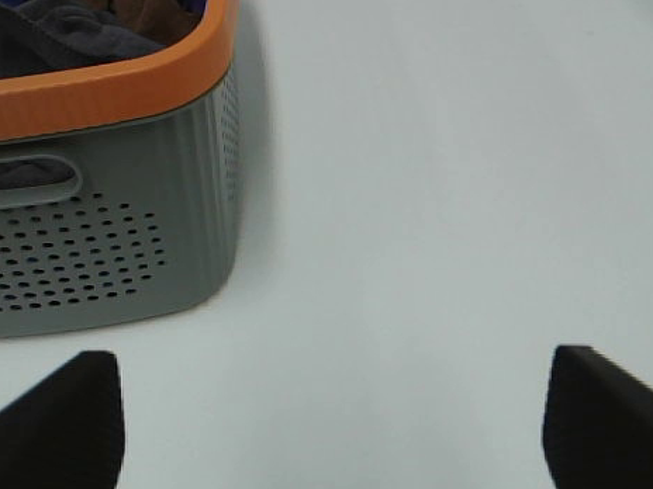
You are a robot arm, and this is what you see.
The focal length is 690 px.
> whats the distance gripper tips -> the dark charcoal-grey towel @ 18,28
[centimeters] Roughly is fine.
37 centimeters.
